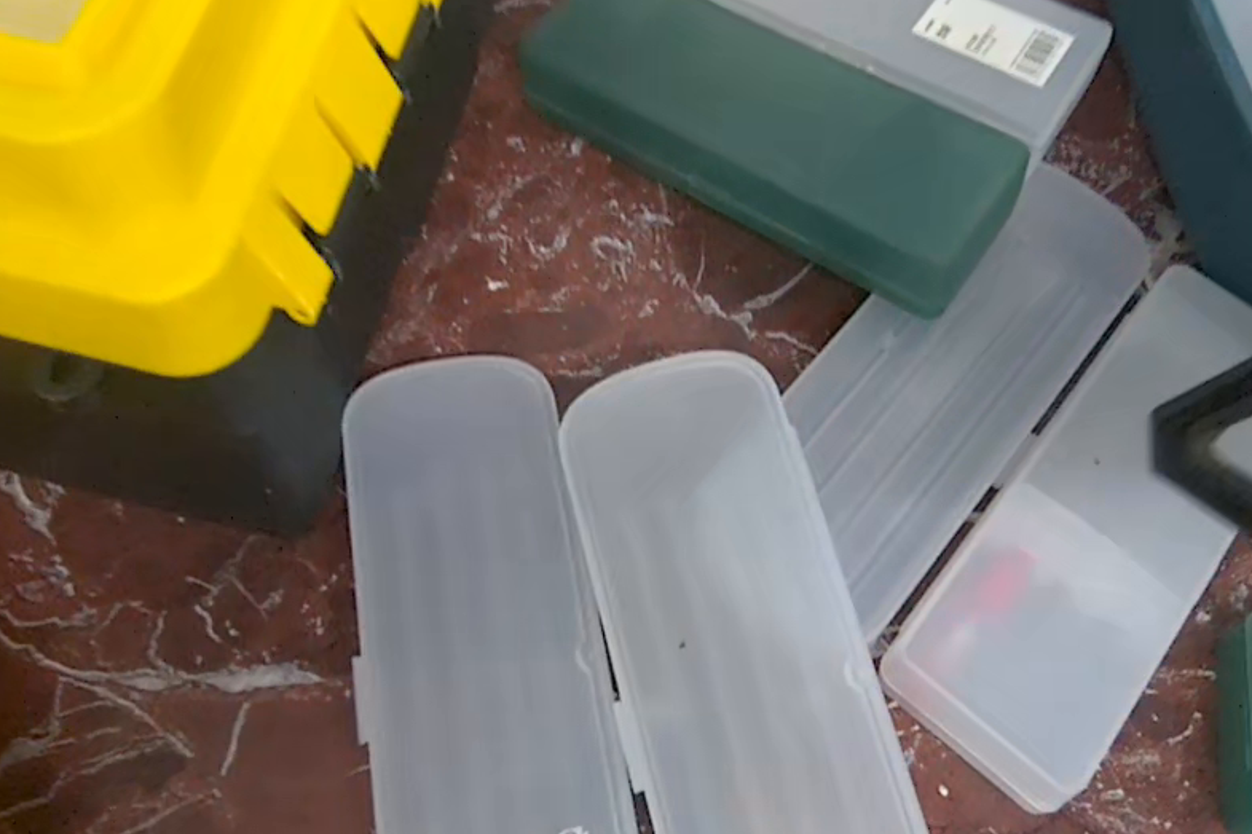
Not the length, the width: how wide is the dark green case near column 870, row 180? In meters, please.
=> About 0.073 m.
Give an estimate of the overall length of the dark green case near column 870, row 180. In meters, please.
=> About 0.195 m.
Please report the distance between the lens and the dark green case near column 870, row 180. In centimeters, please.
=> About 39.2 cm.
